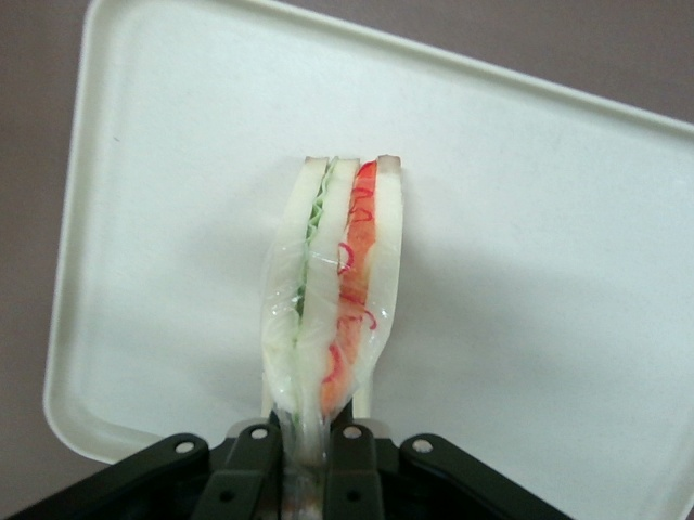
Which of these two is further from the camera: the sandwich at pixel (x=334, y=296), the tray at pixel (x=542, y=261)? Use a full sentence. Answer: Comparing the tray at pixel (x=542, y=261) and the sandwich at pixel (x=334, y=296), the more distant object is the tray.
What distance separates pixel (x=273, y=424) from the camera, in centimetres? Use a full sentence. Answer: From the viewpoint of this photo, pixel (x=273, y=424) is 12.5 centimetres away.
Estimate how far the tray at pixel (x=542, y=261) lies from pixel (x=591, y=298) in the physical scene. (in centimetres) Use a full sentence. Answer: The 3D distance between pixel (x=591, y=298) and the tray at pixel (x=542, y=261) comes to 3.5 centimetres.
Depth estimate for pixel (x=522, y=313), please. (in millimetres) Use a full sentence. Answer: Pixel (x=522, y=313) sits 230 millimetres from the camera.
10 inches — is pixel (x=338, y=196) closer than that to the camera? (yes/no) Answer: Yes
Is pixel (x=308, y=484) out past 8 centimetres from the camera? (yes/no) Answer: Yes
